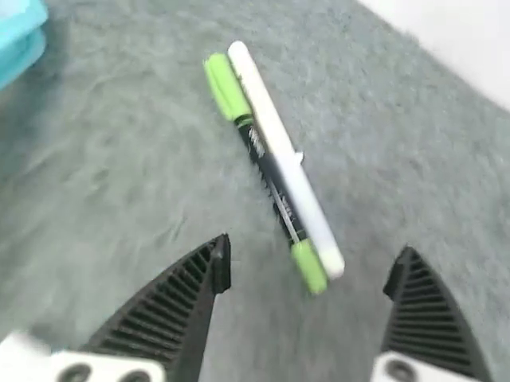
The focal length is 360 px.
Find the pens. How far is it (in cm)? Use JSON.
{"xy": [266, 163], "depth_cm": 20.2}
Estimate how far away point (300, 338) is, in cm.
18.3
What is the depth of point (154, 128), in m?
0.198
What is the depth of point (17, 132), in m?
0.176
